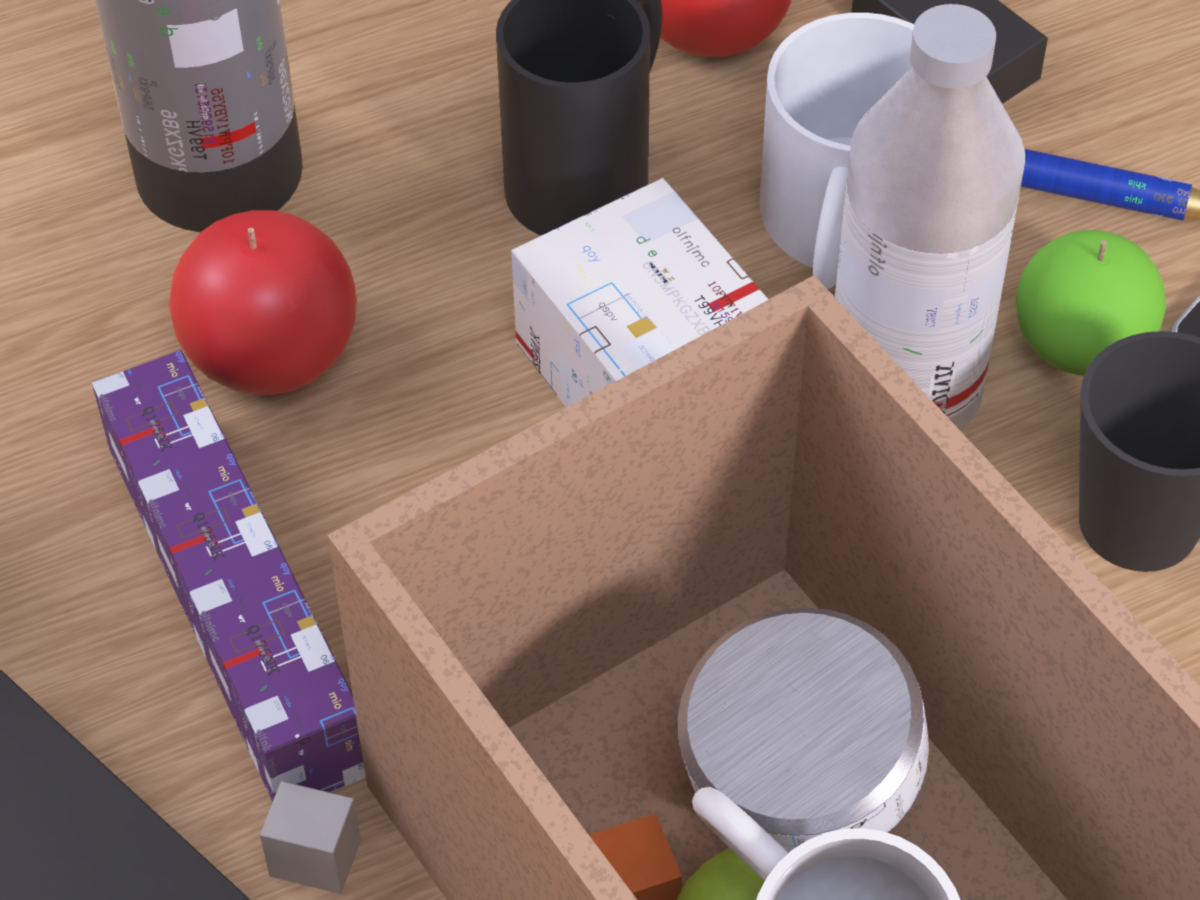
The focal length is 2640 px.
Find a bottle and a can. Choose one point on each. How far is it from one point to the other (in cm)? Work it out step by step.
Bottle: pixel (934, 211), depth: about 98.6 cm
Can: pixel (806, 725), depth: about 90.1 cm
Gap across the image: about 19.1 cm
Depth gap = 98.6 - 90.1 = 8.5 cm
Distance = sqrt(gap across the image^2 + depth gap^2) = sqrt(19.1^2 + 8.5^2) = 20.9 cm
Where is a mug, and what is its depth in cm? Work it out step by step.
Pixel: (576, 123)
Opposite edges: (500, 118), (648, 118)
Apparent size = 648 - 500 = 148 px
Physical size: about 6.3 cm
Depth = focal length * physical size / apparent size = 2640 * 6.3 / 148 = 112.4 cm
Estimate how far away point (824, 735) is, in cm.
89.9
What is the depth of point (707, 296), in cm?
107.0
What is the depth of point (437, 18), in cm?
125.4
